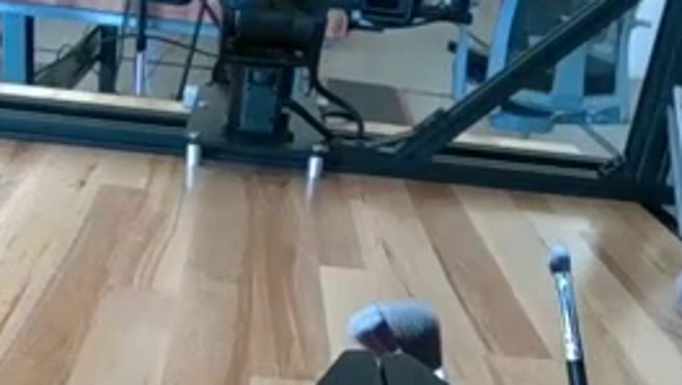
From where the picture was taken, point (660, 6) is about 30.2 inches away.
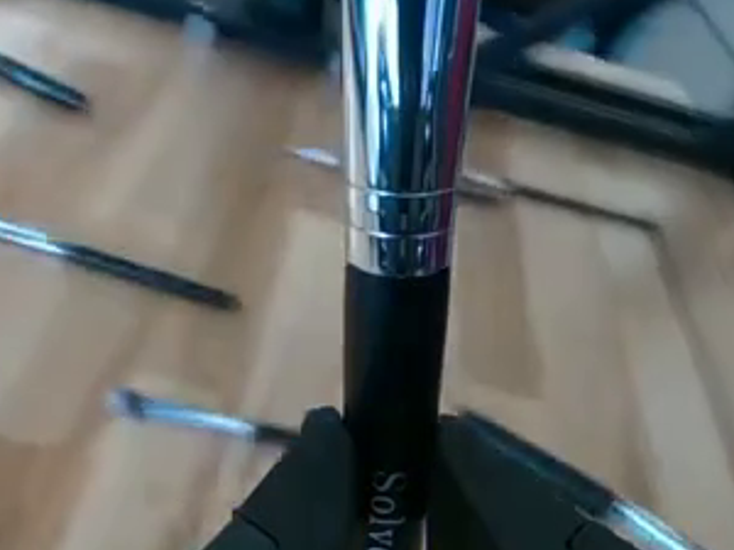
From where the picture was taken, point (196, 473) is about 11.2 inches away.
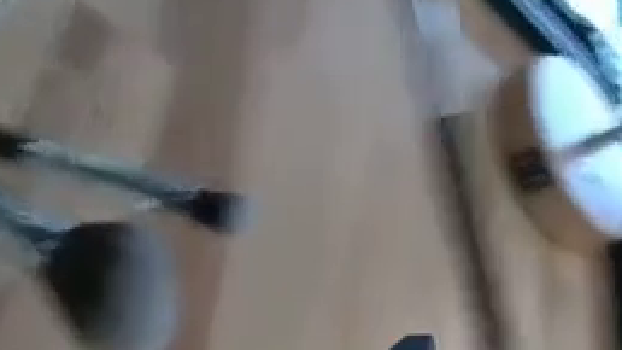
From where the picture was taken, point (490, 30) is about 21.8 inches away.
